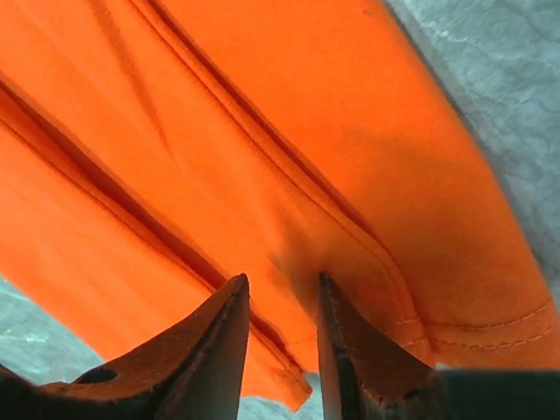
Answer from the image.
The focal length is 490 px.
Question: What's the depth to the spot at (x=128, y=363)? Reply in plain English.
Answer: Around 8.3 cm.

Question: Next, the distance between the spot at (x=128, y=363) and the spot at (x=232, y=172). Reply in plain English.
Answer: Looks like 6.9 cm.

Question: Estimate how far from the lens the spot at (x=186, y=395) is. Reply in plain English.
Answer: Roughly 7.2 cm from the viewpoint.

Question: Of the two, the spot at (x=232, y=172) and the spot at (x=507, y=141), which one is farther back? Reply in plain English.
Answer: The spot at (x=232, y=172) is further away.

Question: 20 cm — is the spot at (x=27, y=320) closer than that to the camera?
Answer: Nope.

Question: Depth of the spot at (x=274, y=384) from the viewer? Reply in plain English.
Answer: Around 19.8 cm.

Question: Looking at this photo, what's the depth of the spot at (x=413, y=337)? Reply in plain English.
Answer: That's 15.0 cm.

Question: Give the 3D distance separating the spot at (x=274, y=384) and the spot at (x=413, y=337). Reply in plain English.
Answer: Looks like 7.2 cm.

